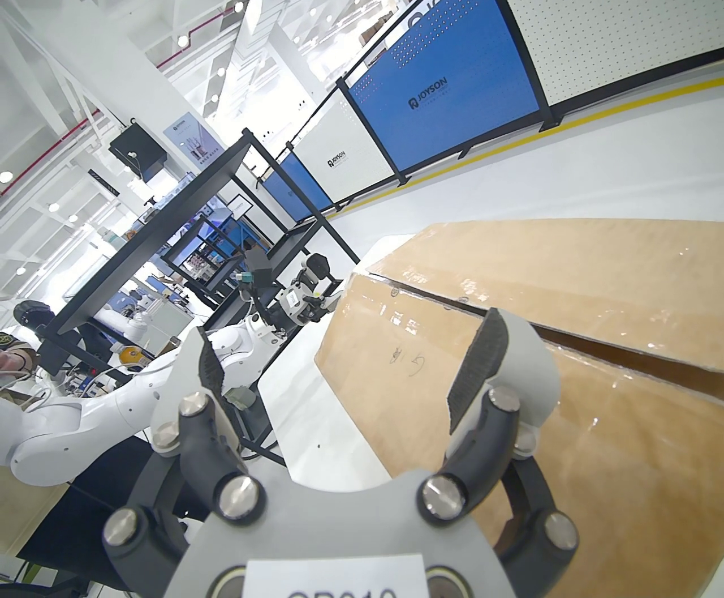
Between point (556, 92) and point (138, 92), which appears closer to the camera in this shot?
point (556, 92)

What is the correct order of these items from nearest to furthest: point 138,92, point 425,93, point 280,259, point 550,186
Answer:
point 280,259 < point 550,186 < point 425,93 < point 138,92

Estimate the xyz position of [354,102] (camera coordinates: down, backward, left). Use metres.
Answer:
(-1.811, -2.436, -0.002)

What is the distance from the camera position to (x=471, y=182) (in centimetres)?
198.8

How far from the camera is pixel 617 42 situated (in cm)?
125.8

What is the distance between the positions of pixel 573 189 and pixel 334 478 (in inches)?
65.83

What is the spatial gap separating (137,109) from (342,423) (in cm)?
432.3

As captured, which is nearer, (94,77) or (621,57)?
(621,57)

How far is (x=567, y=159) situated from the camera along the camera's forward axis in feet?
4.86

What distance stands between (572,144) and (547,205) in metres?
0.57

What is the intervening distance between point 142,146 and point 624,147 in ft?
13.89

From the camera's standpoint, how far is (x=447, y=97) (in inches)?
78.73

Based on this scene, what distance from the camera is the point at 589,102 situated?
1.58m

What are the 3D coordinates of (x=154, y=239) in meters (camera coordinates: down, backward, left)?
(-0.180, -0.795, 0.588)

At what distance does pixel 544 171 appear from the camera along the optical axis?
1.55m

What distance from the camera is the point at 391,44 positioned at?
1.89 meters

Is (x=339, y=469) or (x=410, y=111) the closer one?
(x=339, y=469)

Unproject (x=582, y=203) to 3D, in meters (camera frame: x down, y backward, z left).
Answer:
(-0.461, -1.231, -1.078)

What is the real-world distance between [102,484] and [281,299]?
564 millimetres

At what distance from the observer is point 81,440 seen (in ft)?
1.30

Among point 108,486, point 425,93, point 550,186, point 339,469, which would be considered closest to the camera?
point 339,469

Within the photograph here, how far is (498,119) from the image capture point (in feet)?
6.41

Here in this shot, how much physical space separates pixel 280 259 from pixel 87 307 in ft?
1.83
